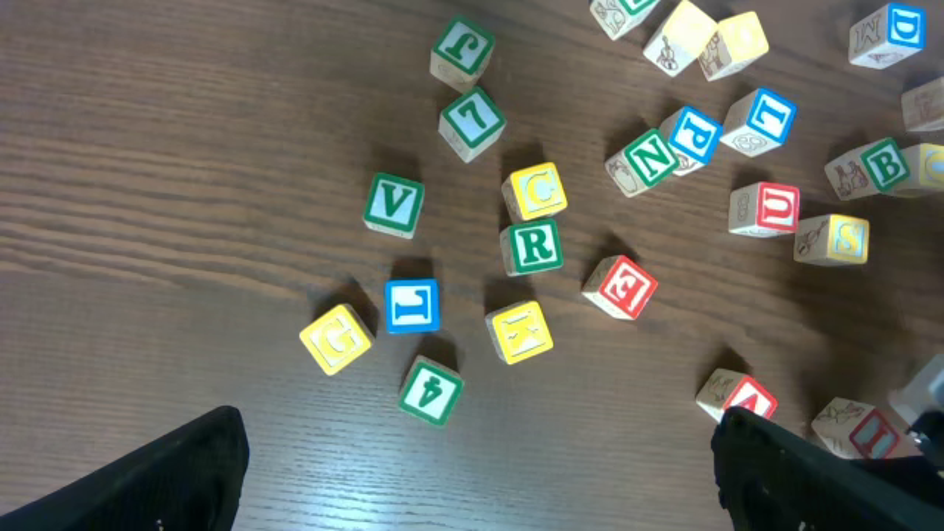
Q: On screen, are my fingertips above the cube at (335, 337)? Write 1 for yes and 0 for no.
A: 0.
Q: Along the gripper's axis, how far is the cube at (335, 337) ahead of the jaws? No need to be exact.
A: Close to 15 centimetres.
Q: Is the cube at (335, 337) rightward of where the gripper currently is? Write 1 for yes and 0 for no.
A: 0
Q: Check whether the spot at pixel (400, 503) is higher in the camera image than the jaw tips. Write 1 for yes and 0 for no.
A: 0.
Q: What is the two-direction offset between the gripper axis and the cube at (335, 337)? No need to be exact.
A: The gripper should go 8 centimetres to the left and 8 centimetres down.
